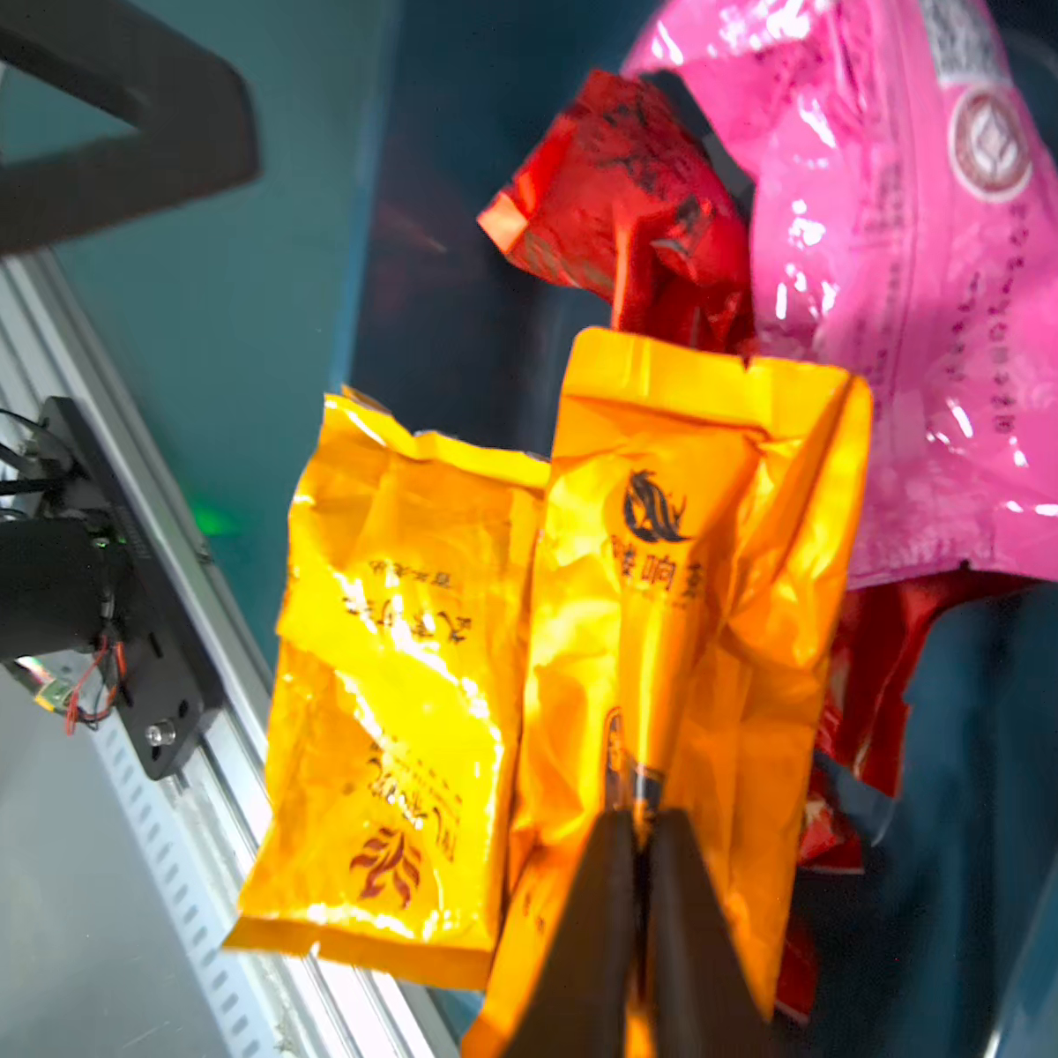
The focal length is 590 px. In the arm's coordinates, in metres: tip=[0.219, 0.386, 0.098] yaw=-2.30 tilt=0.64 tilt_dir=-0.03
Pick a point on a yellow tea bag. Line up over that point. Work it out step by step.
Yellow tea bag: pixel (394, 725)
Spot straight below the gripper: (739, 714)
Error right in the picture ≈ -0.043 m
Error up in the picture ≈ 0.015 m
Picture right, in the arm's axes = (cos(yaw), sin(yaw)) = (cos(-2.30), sin(-2.30)) = (-0.666, -0.746)
Picture up, in the arm's axes = (-sin(yaw), cos(yaw)) = (0.746, -0.666)
Move = error right × picture right + error up × picture up = -0.043 × (-0.666, -0.746) + 0.015 × (0.746, -0.666) = (0.040, 0.022) m
New position = tip + move = (0.219, 0.386) + (0.040, 0.022) = (0.259, 0.408) m
Distance to move = √(0.040² + 0.022²) = 0.046 m
Lined up before the move (within 0.02 m)? 0.046 ≥ 0.02, so no
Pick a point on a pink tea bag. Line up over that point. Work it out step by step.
Pink tea bag: pixel (917, 266)
Spot straight below the gripper: (739, 714)
Error right in the picture ≈ 0.044 m
Error up in the picture ≈ 0.092 m
Picture right, in the arm's axes = (cos(yaw), sin(yaw)) = (cos(-2.30), sin(-2.30)) = (-0.666, -0.746)
Picture up, in the arm's axes = (-sin(yaw), cos(yaw)) = (0.746, -0.666)
Move = error right × picture right + error up × picture up = 0.044 × (-0.666, -0.746) + 0.092 × (0.746, -0.666) = (0.039, -0.094) m
New position = tip + move = (0.219, 0.386) + (0.039, -0.094) = (0.258, 0.292) m
Distance to move = √(0.039² + (-0.094)²) = 0.102 m
Lined up before the move (within 0.02 m)? 0.102 ≥ 0.02, so no
